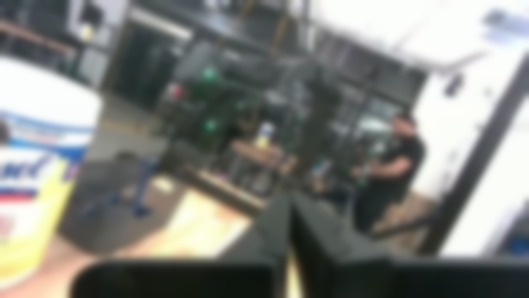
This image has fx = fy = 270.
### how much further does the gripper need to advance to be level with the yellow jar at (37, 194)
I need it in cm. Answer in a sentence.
The yellow jar at (37, 194) lies ahead of the gripper tips, along the gripper axis, by 11.6 cm.

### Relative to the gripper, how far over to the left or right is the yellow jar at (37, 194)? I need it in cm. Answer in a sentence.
The lateral shift required before the jaws line up with the yellow jar at (37, 194) is 22.0 cm left.

